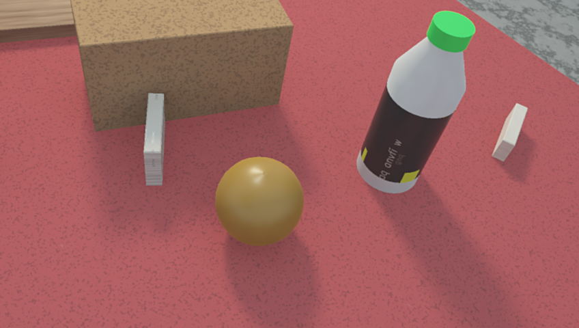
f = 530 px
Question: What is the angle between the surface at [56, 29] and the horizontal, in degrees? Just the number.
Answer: 90

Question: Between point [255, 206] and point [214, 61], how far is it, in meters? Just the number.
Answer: 0.15

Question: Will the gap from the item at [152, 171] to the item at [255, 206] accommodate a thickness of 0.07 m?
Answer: No

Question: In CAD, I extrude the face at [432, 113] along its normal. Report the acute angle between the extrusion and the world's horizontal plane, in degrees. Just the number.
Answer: 0

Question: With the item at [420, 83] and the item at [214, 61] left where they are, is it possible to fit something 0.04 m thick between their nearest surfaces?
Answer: Yes

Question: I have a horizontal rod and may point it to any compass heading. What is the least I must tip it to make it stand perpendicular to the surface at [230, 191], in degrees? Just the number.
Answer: 40

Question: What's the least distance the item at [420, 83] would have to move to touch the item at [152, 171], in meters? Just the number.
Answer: 0.17

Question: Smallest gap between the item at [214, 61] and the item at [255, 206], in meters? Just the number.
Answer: 0.09

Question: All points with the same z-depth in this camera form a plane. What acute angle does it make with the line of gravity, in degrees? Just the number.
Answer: 49

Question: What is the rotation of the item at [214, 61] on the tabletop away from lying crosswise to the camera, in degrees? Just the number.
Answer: 21

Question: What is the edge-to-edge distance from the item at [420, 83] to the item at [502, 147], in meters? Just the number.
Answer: 0.08

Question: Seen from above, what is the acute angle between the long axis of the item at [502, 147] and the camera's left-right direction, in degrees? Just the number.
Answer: 61

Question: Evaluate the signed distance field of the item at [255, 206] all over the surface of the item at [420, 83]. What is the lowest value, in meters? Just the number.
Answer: 0.08

